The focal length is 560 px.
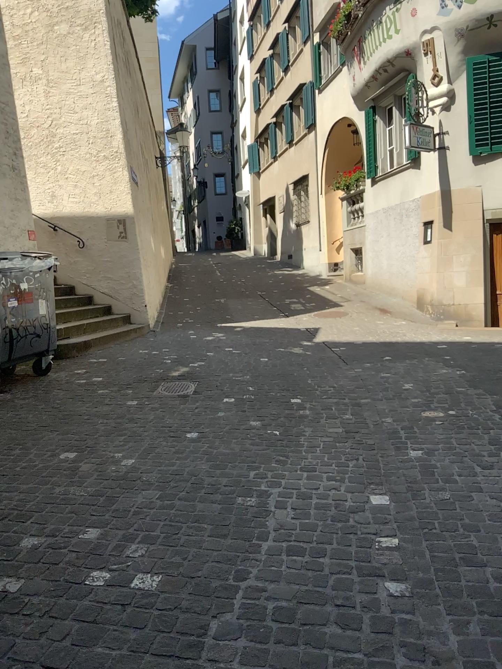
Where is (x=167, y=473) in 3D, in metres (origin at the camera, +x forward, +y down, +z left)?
(3.28, 0.82, 0.50)

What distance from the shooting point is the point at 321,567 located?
2287 millimetres

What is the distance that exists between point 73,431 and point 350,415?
2104 mm

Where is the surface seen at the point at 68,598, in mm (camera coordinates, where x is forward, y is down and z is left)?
(2129, 1014, 701)

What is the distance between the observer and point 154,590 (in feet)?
7.09

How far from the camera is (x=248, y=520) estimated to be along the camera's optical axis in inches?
106

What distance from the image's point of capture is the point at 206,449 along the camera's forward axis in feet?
12.0

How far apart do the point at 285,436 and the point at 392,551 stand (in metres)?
1.60

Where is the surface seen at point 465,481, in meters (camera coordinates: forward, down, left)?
(3.01, 0.80, -1.15)

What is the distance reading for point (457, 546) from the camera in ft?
7.86

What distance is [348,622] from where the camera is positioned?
77.0 inches

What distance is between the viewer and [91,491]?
3047 mm

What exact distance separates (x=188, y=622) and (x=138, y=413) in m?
2.67

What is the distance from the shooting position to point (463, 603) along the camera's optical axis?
203cm

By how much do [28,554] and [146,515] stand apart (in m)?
0.56

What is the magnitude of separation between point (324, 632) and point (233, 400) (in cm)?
309

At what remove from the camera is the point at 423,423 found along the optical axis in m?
4.06
